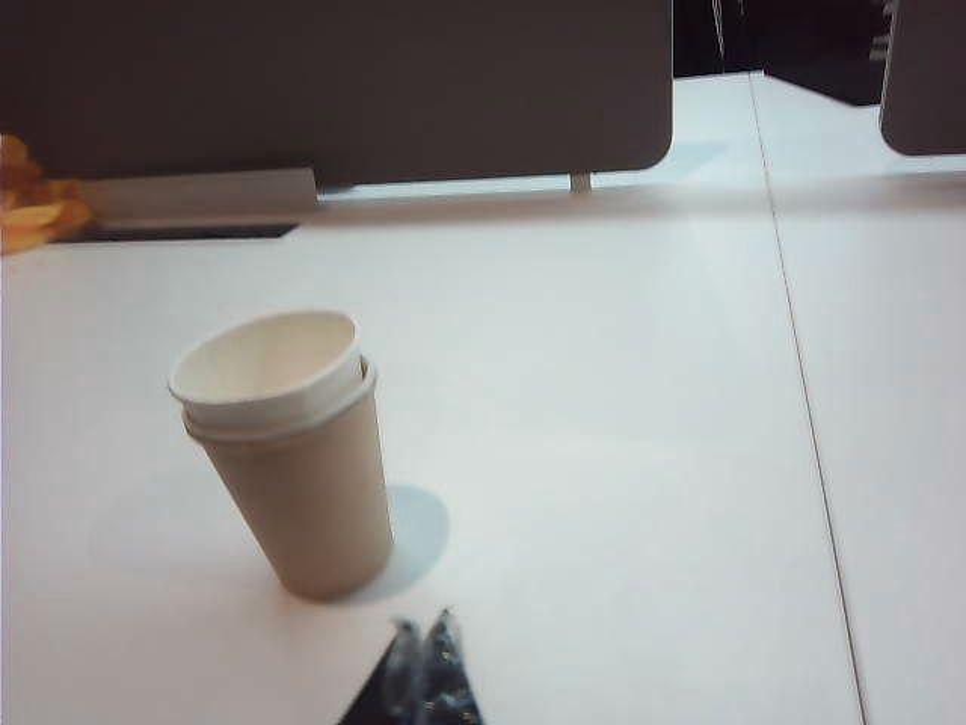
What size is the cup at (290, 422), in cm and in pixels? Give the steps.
Actual size: about 12.3 cm
Endpoints: (245, 324), (364, 580)
Size in pixels = sqrt((364 - 245)^2 + (580 - 324)^2) = 282 px
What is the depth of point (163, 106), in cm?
86.8
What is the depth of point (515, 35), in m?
0.72
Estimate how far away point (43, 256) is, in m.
0.84
